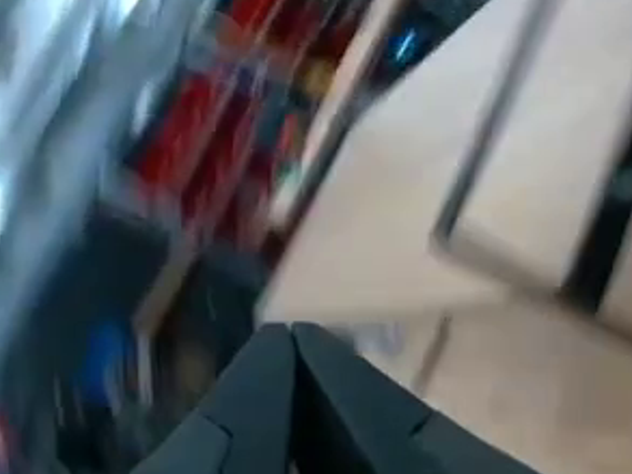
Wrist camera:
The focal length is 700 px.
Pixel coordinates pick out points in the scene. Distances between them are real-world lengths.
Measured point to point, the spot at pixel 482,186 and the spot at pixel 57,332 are 3.556 m apart.
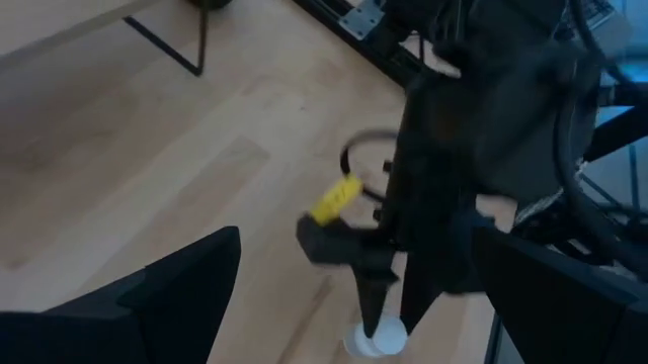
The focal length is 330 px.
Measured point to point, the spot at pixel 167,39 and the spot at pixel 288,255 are 0.326 m apart.
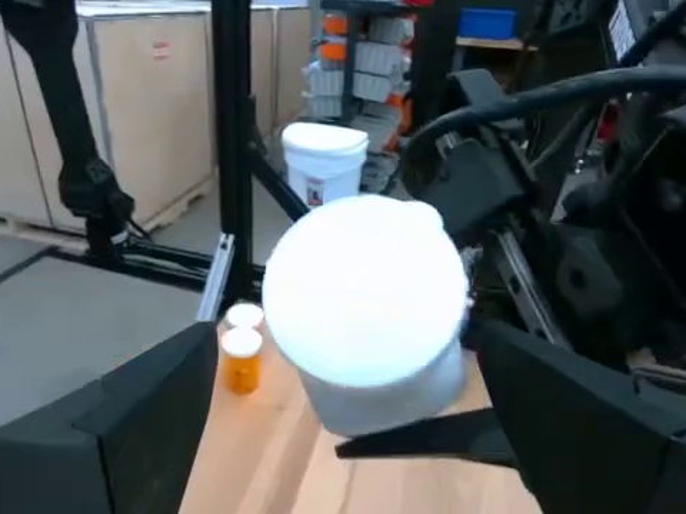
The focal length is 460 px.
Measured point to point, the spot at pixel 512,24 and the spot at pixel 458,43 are 0.380 m apart.
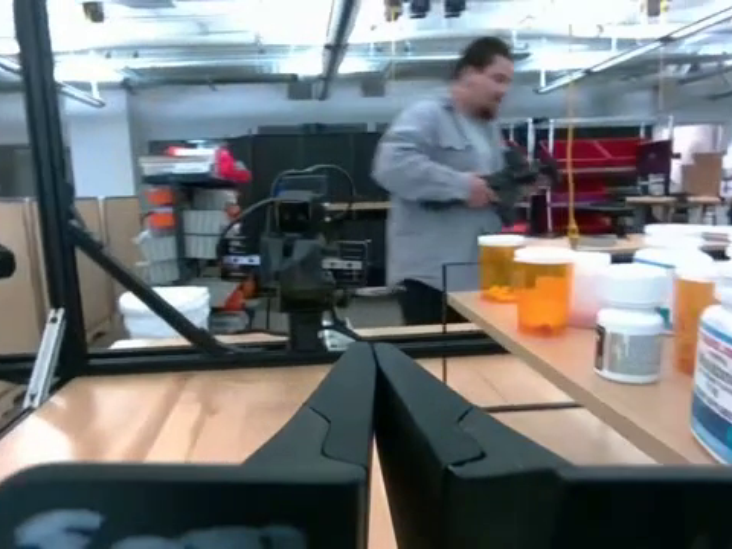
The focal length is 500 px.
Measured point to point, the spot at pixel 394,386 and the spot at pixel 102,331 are 3.934 m apart.
